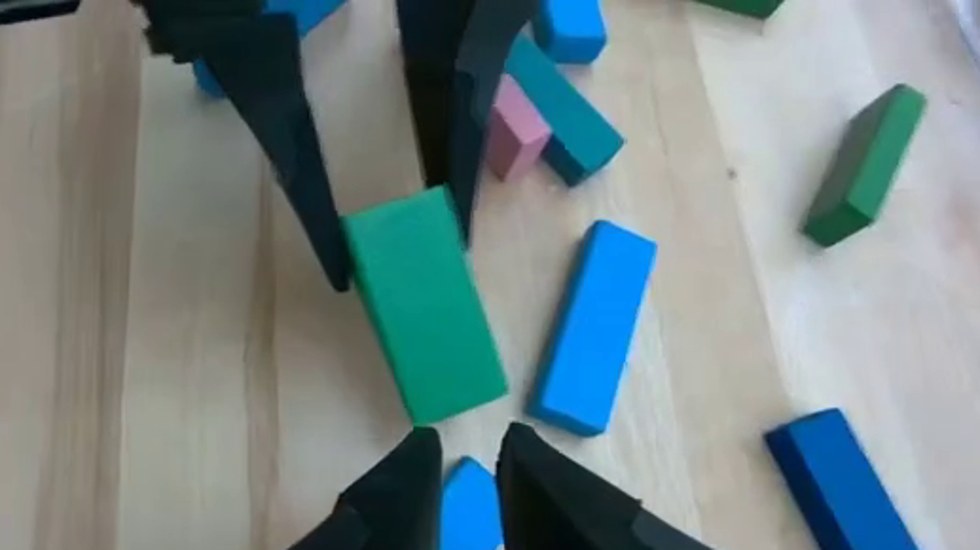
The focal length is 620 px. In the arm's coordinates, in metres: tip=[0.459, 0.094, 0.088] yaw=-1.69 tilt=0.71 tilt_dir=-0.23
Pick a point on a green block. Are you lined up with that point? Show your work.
Green block: at (402, 236)
Going straight down, the gripper lands at: (418, 500)
Offset right in the picture ~ -0.010 m
Offset up in the picture ~ 0.061 m
Picture right, in the arm's axes = (cos(yaw), sin(yaw)) = (cos(-1.69), sin(-1.69)) = (-0.119, -0.993)
Picture up, in the arm's axes = (-sin(yaw), cos(yaw)) = (0.993, -0.119)
Move = offset right * picture right + offset up * picture up = -0.010 * (-0.119, -0.993) + 0.061 * (0.993, -0.119) = (0.062, 0.003) m
New position = tip + move = (0.459, 0.094) + (0.062, 0.003) = (0.521, 0.097) m
Length of the move = sqrt(0.062**2 + 0.003**2) = 0.062 m
Lined up (within 0.02 m)? 0.062 >= 0.02, so no
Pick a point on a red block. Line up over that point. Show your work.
Red block: at (520, 131)
Going straight down, the gripper lands at: (418, 500)
Offset right in the picture ~ 0.033 m
Offset up in the picture ~ 0.125 m
Picture right, in the arm's axes = (cos(yaw), sin(yaw)) = (cos(-1.69), sin(-1.69)) = (-0.119, -0.993)
Picture up, in the arm's axes = (-sin(yaw), cos(yaw)) = (0.993, -0.119)
Move = offset right * picture right + offset up * picture up = 0.033 * (-0.119, -0.993) + 0.125 * (0.993, -0.119) = (0.120, -0.048) m
New position = tip + move = (0.459, 0.094) + (0.120, -0.048) = (0.579, 0.046) m
Length of the move = sqrt(0.120**2 + (-0.048)**2) = 0.129 m
Lined up before the move (within 0.02 m)? 0.129 >= 0.02, so no
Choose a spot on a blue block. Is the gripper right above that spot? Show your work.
Blue block: at (857, 528)
Going straight down, the gripper lands at: (418, 500)
Offset right in the picture ~ 0.147 m
Offset up in the picture ~ -0.008 m
Picture right, in the arm's axes = (cos(yaw), sin(yaw)) = (cos(-1.69), sin(-1.69)) = (-0.119, -0.993)
Picture up, in the arm's axes = (-sin(yaw), cos(yaw)) = (0.993, -0.119)
Move = offset right * picture right + offset up * picture up = 0.147 * (-0.119, -0.993) + (-0.008) * (0.993, -0.119) = (-0.025, -0.145) m
New position = tip + move = (0.459, 0.094) + (-0.025, -0.145) = (0.434, -0.051) m
Length of the move = sqrt((-0.025)**2 + (-0.145)**2) = 0.147 m
Lined up (within 0.02 m)? 0.147 >= 0.02, so no
